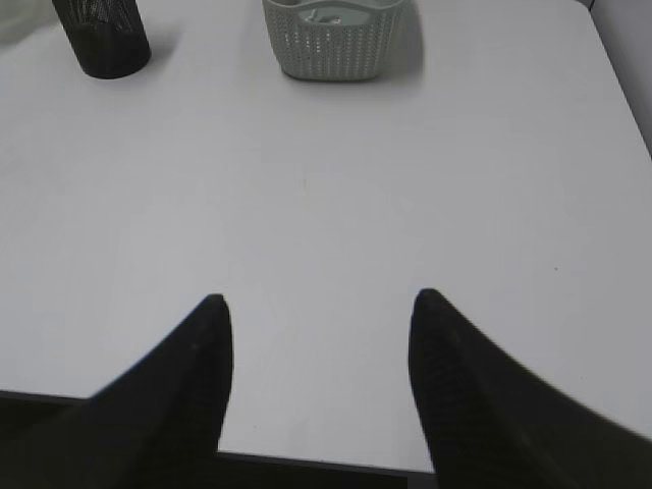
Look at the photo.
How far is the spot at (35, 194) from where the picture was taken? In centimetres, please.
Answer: 45.0cm.
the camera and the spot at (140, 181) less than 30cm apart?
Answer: Nope.
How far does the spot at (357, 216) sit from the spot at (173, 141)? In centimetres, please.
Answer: 20.0cm.
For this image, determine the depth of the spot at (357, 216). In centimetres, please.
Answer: 42.9cm.
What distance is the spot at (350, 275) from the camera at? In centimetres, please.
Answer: 39.3cm.
